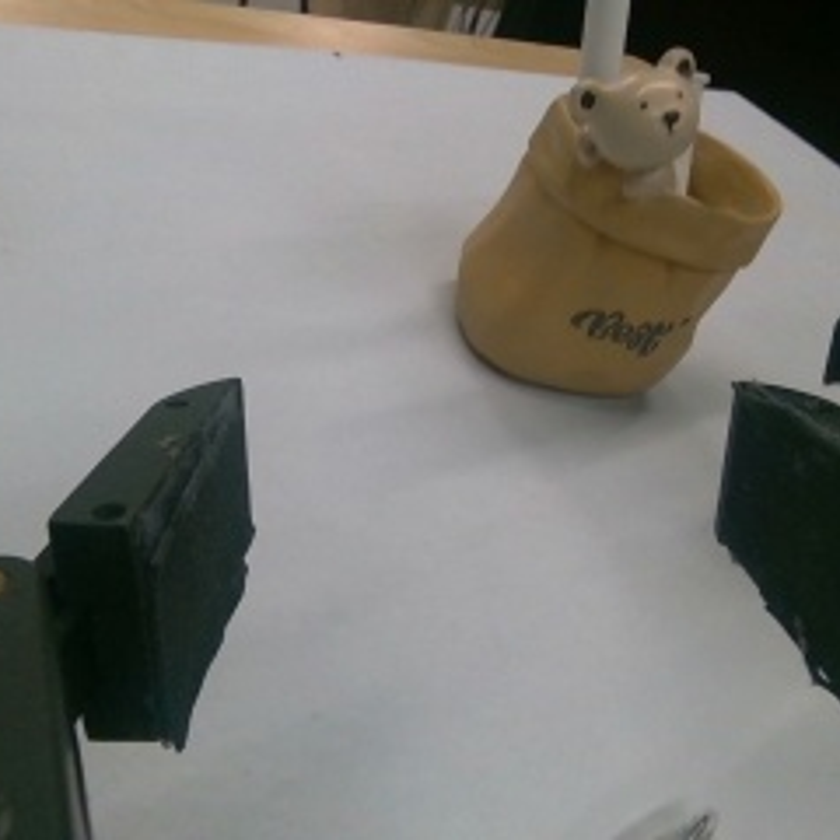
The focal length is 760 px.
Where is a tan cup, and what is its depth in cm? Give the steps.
Pixel: (596, 271)
Edge pixels: (508, 192), (701, 313)
Apparent span = √((701 − 508)² + (313 − 192)²) = 228 px
True span ≈ 7.1 cm
Distance = focal length × true span ÷ apparent span = 760 × 7.1 ÷ 228 = 23.7 cm
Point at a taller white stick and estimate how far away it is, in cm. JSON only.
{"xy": [603, 43], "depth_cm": 22.3}
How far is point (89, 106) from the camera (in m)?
0.288
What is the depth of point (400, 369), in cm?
23.9
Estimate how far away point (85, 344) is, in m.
0.202
